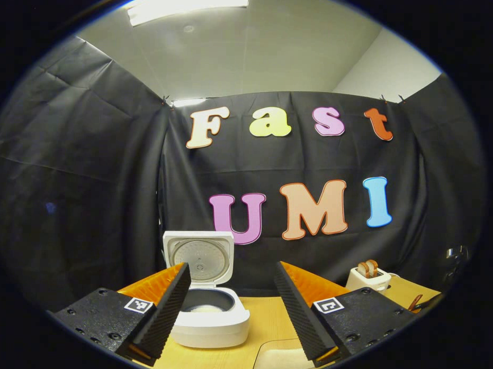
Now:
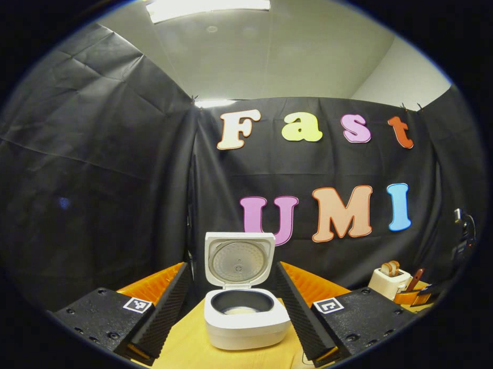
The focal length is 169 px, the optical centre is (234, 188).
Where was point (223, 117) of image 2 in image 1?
[193, 115]
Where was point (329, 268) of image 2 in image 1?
[303, 266]
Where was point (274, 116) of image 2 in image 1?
[243, 112]
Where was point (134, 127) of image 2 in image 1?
[100, 131]
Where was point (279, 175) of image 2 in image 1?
[246, 172]
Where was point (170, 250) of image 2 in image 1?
[142, 249]
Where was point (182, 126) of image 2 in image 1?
[151, 127]
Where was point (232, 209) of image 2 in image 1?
[202, 207]
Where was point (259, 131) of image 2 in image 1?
[227, 128]
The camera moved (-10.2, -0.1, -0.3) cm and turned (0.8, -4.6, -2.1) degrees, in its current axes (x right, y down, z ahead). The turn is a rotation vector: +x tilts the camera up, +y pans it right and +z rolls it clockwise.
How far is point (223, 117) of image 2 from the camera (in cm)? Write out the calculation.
Same point in image 1: (193, 115)
Lens distortion: too large to triangulate
Depth ≈ 107.7 cm
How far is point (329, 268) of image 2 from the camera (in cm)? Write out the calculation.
Same point in image 1: (303, 266)
Lens distortion: too large to triangulate
Depth ≈ 68.4 cm
